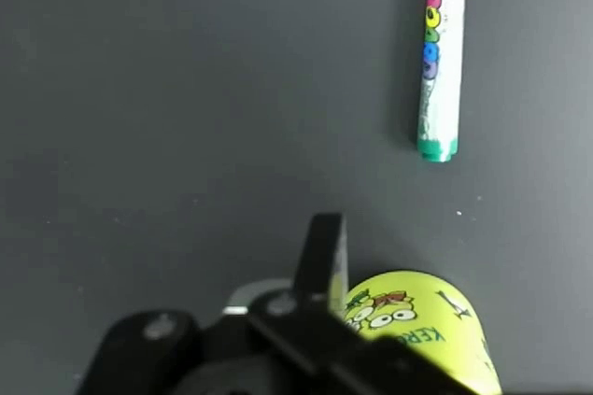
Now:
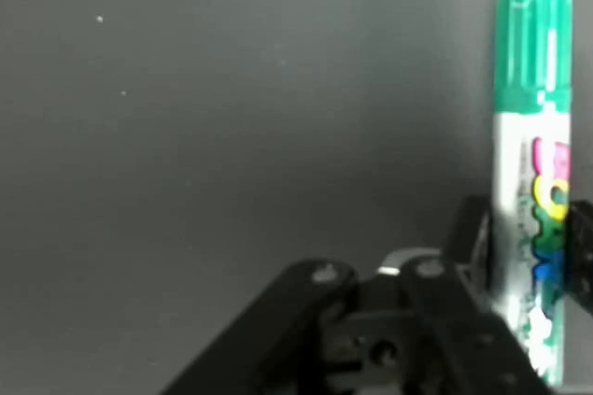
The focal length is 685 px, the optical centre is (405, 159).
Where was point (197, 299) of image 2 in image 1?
[177, 14]
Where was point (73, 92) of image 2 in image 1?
out of view
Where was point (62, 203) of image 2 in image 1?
out of view
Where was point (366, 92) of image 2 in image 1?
out of view
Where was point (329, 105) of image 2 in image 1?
out of view
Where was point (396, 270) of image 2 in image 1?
on the gripper
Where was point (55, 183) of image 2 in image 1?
out of view
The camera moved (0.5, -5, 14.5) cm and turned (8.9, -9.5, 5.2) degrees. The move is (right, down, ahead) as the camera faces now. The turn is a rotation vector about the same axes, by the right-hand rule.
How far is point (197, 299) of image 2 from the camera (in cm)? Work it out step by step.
Match in image 1: (177, 14)
Lens distortion: small
Corrected for the turn = (177, 14) rotated by (-8.9, 9.5, -5.2) degrees = (294, 141)
Parallax in y = 141 − 299 = -158 px
Pixels from centre = 141 − 159 = -18 px
Depth = (focal length × move down − pixels from centre × move ahead) / parallax = (685 × (-5) − (-18) × 14.5) / (-158) = (-3425 − (-261)) / (-158) = -3164 / (-158) = 20.0 cm
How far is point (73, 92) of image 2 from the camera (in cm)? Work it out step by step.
Match in image 1: out of view, so can't triangulate
Estimated depth ≈ 19.6 cm
